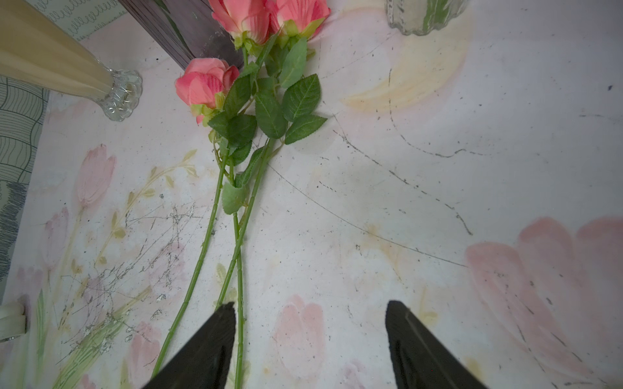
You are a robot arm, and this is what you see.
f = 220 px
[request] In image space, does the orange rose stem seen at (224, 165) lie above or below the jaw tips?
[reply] Above
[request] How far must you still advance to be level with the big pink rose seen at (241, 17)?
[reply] Approximately 0.217 meters
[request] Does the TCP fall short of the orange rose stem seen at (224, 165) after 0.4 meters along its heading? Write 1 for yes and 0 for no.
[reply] 0
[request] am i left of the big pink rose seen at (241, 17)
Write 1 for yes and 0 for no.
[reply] 0
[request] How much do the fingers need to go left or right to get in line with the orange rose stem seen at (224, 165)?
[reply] 0.103 meters to the left
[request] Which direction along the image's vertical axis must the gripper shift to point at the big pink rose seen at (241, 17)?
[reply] Up
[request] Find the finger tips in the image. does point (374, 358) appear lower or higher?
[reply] Lower
